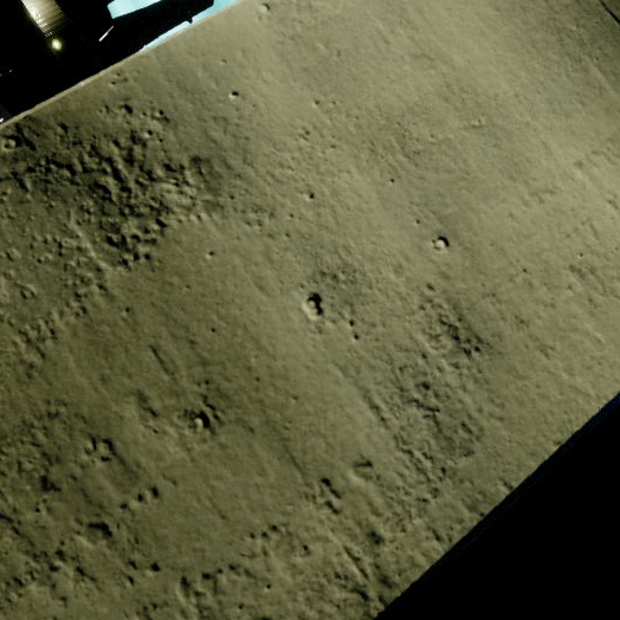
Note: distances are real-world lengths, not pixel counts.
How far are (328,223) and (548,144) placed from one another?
0.43 metres

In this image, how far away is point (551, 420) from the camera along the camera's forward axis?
63 cm

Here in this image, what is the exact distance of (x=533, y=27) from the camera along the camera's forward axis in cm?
70

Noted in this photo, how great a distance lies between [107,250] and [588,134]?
85cm

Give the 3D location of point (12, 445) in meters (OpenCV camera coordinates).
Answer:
(-0.41, 0.18, 0.51)

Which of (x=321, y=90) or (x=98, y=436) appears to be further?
(x=321, y=90)

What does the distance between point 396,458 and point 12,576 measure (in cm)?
54

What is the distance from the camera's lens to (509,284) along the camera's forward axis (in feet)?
2.10

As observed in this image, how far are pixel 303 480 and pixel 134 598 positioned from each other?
0.87ft

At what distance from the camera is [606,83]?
0.71 metres

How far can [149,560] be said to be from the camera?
0.52m

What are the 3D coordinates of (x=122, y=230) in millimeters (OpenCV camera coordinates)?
(-286, -123, 554)

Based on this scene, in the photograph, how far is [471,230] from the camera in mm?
639

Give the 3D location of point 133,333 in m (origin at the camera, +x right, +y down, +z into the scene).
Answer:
(-0.26, 0.03, 0.54)

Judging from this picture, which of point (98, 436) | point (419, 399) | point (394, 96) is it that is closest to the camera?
point (98, 436)

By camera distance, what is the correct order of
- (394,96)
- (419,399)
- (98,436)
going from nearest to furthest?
1. (98,436)
2. (419,399)
3. (394,96)

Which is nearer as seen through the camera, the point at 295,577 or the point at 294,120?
the point at 295,577

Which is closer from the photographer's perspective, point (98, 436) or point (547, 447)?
point (98, 436)

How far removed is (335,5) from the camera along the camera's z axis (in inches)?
25.3

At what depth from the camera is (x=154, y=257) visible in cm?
56

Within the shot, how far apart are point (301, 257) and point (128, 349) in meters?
0.29

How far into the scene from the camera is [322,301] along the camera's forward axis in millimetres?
591

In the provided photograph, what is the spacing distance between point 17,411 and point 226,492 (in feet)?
1.02
